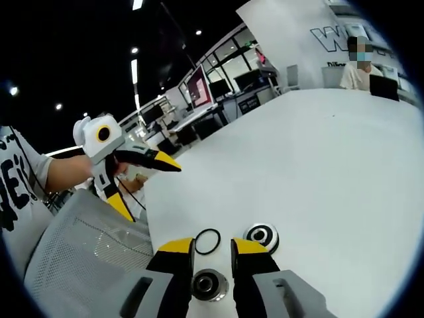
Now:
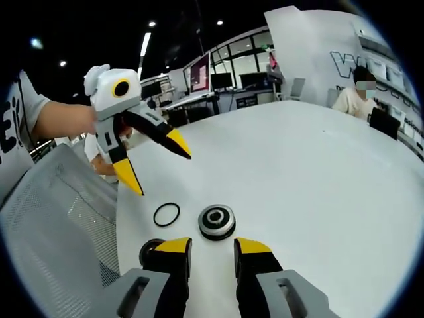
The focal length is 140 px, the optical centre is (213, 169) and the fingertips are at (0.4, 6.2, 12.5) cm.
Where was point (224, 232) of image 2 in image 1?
[271, 248]
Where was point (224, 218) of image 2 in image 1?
[268, 235]
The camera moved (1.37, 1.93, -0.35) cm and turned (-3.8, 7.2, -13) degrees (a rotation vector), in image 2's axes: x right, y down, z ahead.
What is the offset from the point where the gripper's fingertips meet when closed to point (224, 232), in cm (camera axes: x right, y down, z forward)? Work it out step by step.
In image 1: (271, 248)
Lens distortion: too large to triangulate
Depth by eye ~ 13.9 cm
Right of the camera ~ 1.2 cm
Down from the camera ~ 6.7 cm
From the fingertips = (right, down, depth) - fingertips = (1.2, 6.7, 13.9) - (0.4, 6.2, 12.5) = (0.8, 0.5, 1.4) cm
Between the fingers? maybe
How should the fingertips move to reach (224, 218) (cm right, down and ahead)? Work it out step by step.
In image 1: (268, 235)
Lens distortion: too large to triangulate
Depth by eye ~ 14.8 cm
Right of the camera ~ 1.2 cm
Down from the camera ~ 5.4 cm
From the fingertips = (right, down, depth) - fingertips = (1.2, 5.4, 14.8) - (0.4, 6.2, 12.5) = (0.8, -0.8, 2.3) cm
Between the fingers? no
